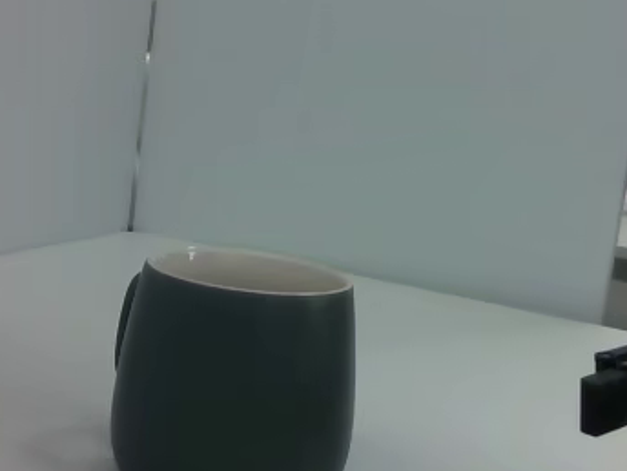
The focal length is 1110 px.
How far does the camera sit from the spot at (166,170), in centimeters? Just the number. 100.6
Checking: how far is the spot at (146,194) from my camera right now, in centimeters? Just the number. 101.6
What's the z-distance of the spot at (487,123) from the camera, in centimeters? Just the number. 89.8
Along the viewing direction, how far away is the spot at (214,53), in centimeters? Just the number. 97.8
